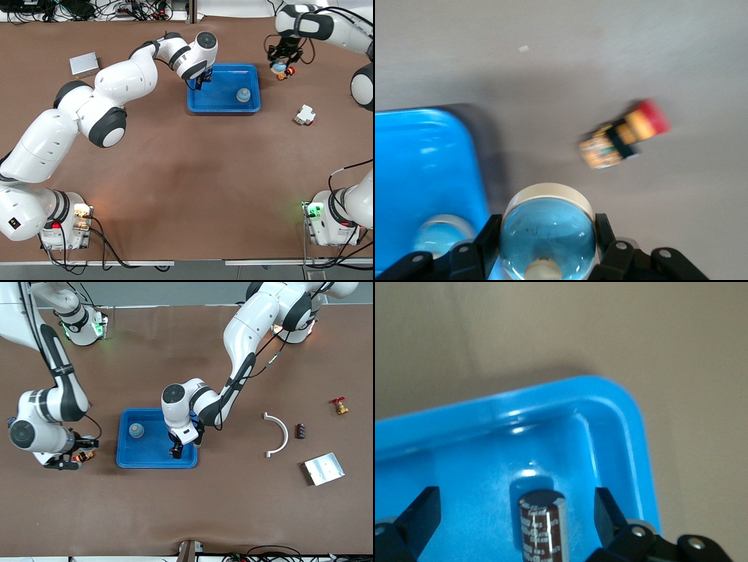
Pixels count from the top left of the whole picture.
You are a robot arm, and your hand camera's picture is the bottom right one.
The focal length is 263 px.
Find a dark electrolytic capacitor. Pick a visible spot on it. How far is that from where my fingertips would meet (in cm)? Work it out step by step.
Where the fingertips would meet: at (517, 501), depth ≈ 16.4 cm
Dark electrolytic capacitor: at (542, 524), depth ≈ 14.8 cm
Ahead = object depth - fingertip depth = 14.8 - 16.4 = -1.6 cm
Right of the fingertips ≈ 1.5 cm
Down from the fingertips ≈ 0.7 cm
Straight-line distance = √(ahead² + right² + down²) = √((-1.6)² + 1.5² + 0.7²) = 2.3 cm
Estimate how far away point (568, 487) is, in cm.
18.1
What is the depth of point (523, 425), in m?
0.171
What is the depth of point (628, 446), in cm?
15.6
